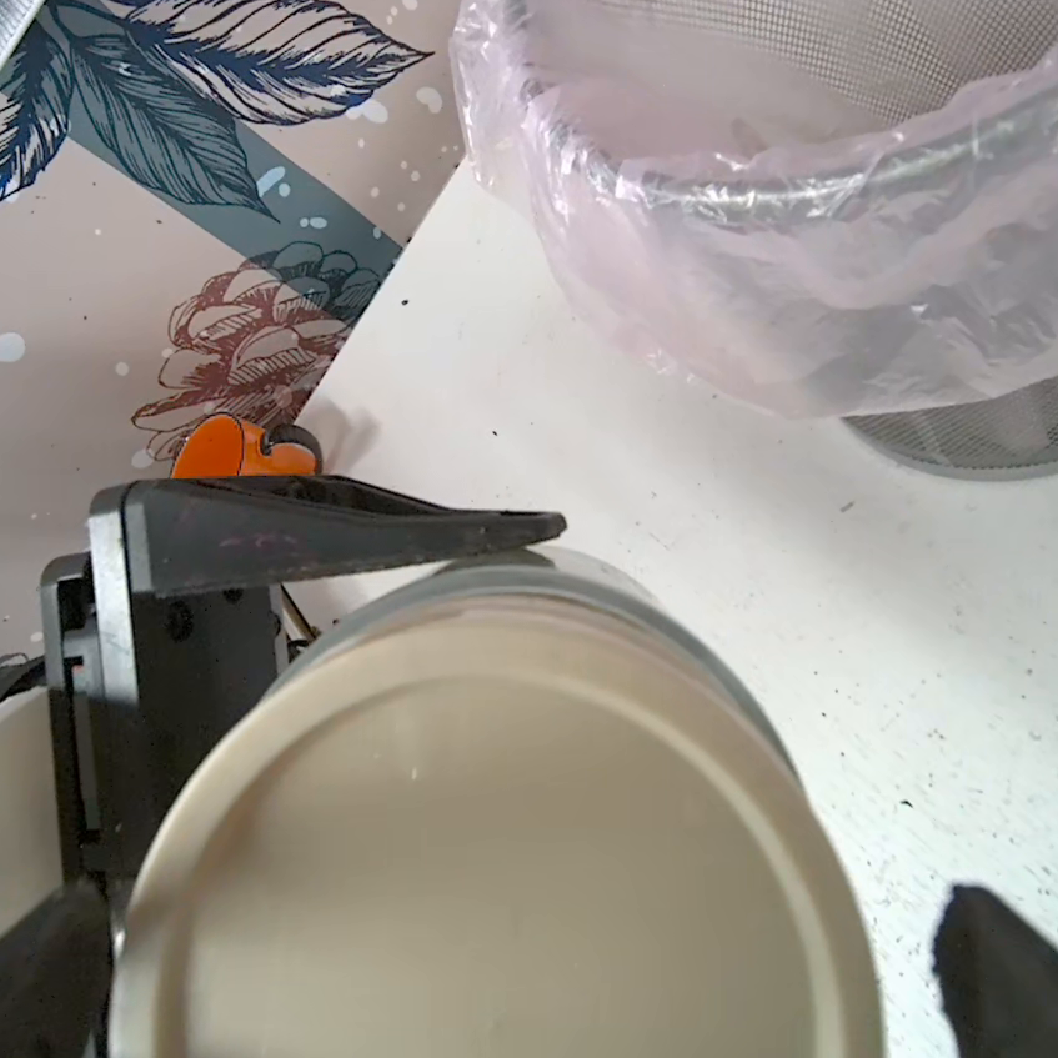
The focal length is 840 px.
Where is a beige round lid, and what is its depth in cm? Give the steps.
Location: (495, 966)
Edges: (133, 901), (852, 901)
Apparent size = 852 - 133 = 719 px
Physical size ≈ 7.5 cm
Depth = focal length × physical size / apparent size = 840 × 7.5 / 719 = 8.8 cm
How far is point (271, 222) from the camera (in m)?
0.71
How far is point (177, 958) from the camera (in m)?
0.09
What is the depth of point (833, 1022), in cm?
8.7
